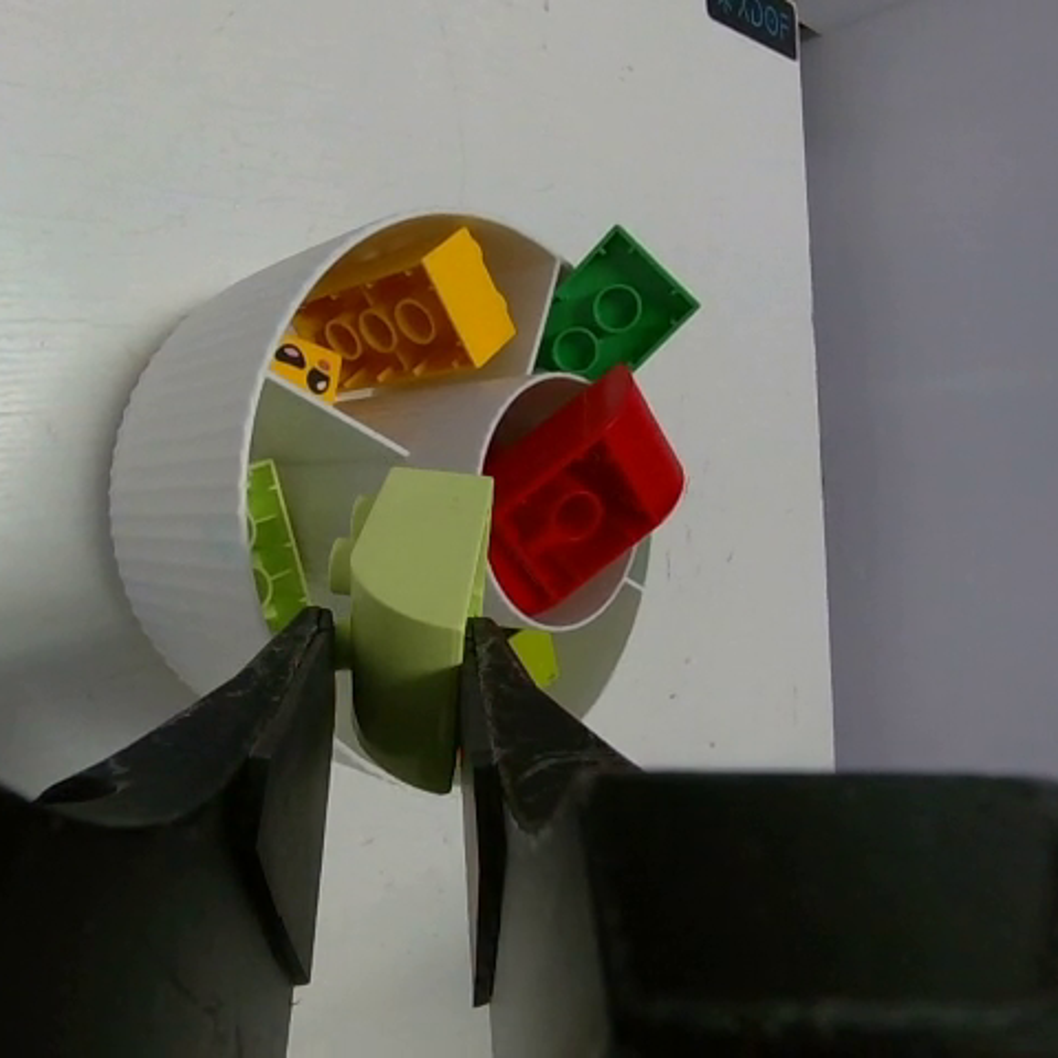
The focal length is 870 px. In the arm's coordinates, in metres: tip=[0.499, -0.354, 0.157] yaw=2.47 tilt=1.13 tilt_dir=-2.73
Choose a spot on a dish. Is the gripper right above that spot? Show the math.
Dish: at (184, 508)
Where the gripper would land: (208, 619)
Offset right in the image: about -0.006 m
Offset up in the image: about 0.025 m
Image right, in the arm's axes = (cos(yaw), sin(yaw)) = (cos(2.47), sin(2.47)) = (-0.783, 0.622)
Image up, in the arm's axes = (-sin(yaw), cos(yaw)) = (-0.622, -0.783)
Move = offset right * image right + offset up * image up = -0.006 * (-0.783, 0.622) + 0.025 * (-0.622, -0.783) = (-0.011, -0.023) m
New position = tip + move = (0.499, -0.354) + (-0.011, -0.023) = (0.488, -0.377) m
Length of the move = sqrt((-0.011)^2 + (-0.023)^2) = 0.025 m
Lined up (within 0.02 m)? 0.025 >= 0.02, so no
